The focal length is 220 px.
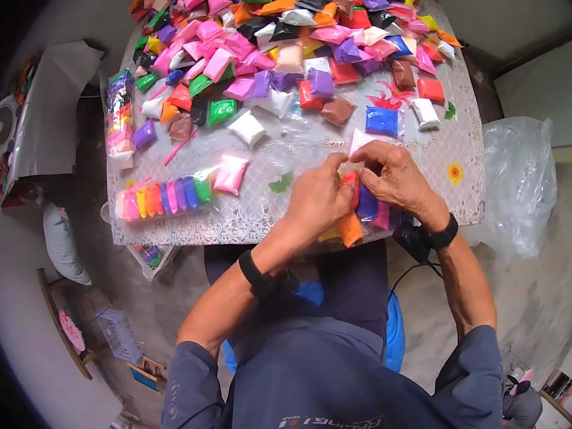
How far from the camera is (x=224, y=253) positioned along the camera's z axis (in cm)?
51.1

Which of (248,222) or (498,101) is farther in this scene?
(498,101)

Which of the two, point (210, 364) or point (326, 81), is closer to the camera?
point (210, 364)

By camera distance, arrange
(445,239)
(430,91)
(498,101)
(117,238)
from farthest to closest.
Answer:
(498,101) > (117,238) > (430,91) > (445,239)

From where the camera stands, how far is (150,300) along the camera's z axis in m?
1.092

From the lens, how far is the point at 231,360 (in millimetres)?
562

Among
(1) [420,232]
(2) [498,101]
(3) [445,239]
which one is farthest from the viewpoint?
(2) [498,101]

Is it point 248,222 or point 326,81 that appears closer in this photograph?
point 326,81

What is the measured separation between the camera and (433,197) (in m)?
0.243

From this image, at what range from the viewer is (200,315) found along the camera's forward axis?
0.874 feet

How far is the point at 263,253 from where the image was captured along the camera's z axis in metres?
0.277

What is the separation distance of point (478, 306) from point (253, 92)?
498mm

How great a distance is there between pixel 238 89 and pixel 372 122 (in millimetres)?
250

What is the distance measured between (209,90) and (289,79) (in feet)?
0.511

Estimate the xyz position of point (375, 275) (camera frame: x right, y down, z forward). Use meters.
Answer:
(0.195, 0.137, 0.446)

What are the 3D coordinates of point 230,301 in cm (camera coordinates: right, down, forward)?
(-7.4, 11.2, 26.4)

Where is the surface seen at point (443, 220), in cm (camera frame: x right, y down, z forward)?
(20.5, 0.8, 23.5)

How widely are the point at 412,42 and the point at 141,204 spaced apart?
0.646 m

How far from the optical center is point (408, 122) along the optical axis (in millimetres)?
351

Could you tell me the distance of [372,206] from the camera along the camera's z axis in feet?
1.180

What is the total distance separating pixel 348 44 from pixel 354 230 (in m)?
0.334

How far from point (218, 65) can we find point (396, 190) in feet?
1.176

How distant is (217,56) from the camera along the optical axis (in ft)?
1.013
